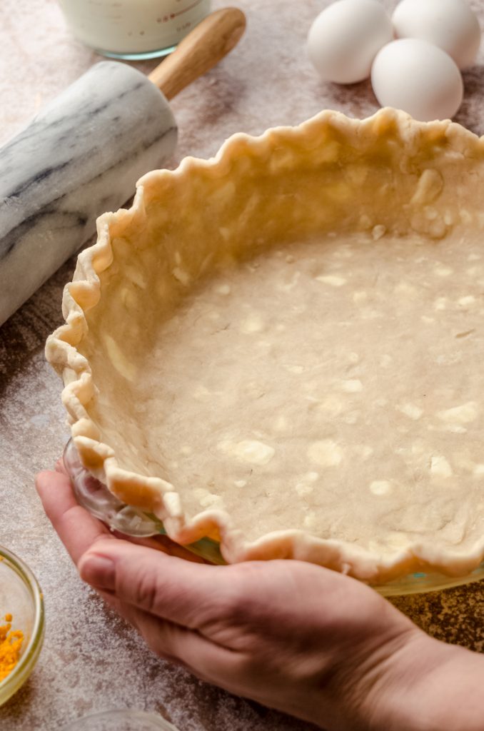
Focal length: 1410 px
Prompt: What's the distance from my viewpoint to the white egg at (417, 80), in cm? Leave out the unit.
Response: 79.4

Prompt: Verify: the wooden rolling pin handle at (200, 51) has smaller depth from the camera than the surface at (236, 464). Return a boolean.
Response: false

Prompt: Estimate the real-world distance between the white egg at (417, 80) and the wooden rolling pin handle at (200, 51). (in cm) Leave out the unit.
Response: 13.6

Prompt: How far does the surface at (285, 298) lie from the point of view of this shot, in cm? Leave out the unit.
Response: 68.6

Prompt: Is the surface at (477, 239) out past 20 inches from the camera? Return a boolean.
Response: true

